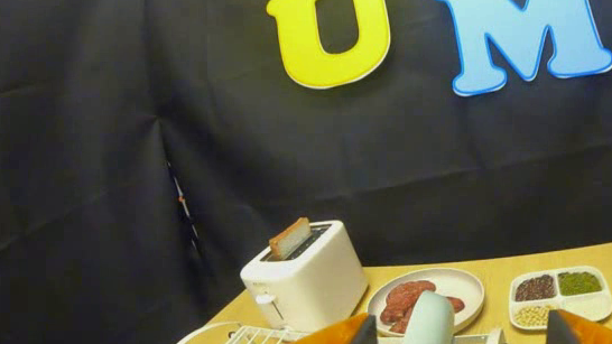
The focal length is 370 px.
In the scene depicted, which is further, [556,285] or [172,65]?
[172,65]

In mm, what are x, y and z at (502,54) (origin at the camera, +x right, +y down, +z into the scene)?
(390, -293, 652)

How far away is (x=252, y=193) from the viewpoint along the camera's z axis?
1002 mm

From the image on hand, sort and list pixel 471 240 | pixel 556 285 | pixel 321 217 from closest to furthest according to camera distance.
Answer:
pixel 556 285 < pixel 471 240 < pixel 321 217

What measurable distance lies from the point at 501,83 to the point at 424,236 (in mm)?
433

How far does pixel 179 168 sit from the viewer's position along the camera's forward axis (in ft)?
3.71

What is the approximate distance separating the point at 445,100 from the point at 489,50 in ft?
0.52

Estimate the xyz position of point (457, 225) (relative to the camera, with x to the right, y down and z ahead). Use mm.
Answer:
(331, 140, 756)

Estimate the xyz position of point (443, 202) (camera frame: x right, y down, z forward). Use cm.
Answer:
(29.9, 7.7, 76.3)

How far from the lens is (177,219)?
111.2 centimetres

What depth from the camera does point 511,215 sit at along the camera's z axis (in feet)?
2.28

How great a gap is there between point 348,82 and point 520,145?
422 millimetres

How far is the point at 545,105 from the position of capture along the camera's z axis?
2.045 feet

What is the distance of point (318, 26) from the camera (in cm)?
85.0

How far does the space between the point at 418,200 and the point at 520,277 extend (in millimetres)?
329

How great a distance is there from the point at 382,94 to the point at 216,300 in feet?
2.96

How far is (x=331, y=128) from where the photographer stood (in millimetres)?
861

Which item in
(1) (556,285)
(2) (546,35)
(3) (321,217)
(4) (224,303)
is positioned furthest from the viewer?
(4) (224,303)

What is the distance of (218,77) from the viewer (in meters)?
1.00

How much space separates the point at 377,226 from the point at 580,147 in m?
0.51

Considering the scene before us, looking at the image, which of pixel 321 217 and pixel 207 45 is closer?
pixel 321 217

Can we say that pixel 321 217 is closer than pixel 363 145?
No

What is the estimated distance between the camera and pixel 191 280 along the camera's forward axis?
1091 millimetres
